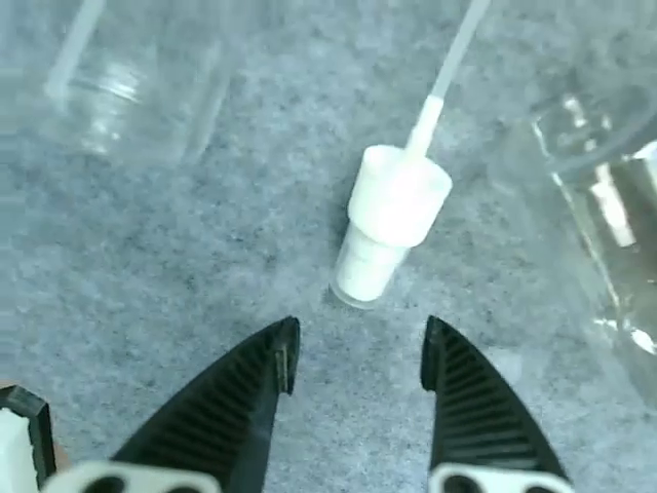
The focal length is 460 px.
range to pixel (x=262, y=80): 4.6 inches
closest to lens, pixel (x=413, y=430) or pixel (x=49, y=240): Pixel (x=49, y=240)
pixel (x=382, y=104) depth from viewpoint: 4.6 inches
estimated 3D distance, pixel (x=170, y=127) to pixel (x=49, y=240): 2.1 inches
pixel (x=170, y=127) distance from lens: 4.8 inches
